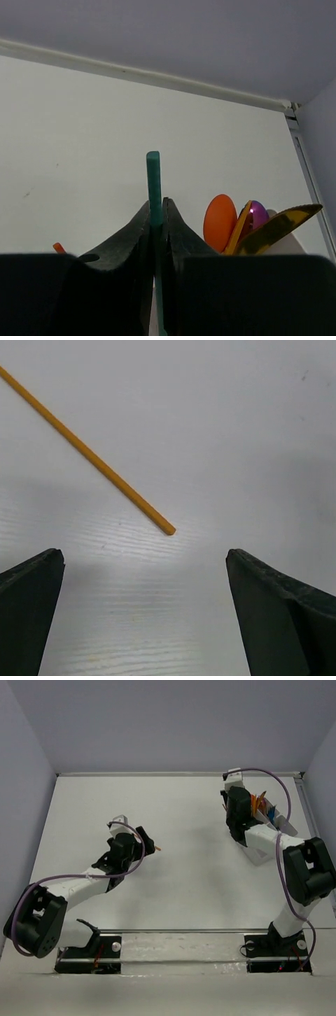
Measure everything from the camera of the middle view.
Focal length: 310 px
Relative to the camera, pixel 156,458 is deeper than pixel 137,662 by 0.034 m.
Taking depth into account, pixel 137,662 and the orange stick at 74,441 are 0.165 m apart.
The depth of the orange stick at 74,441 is 0.221 m.
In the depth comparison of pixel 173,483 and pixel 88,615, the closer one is pixel 88,615.
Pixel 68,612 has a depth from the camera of 0.202 m.
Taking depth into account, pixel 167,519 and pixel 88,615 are 0.094 m apart.
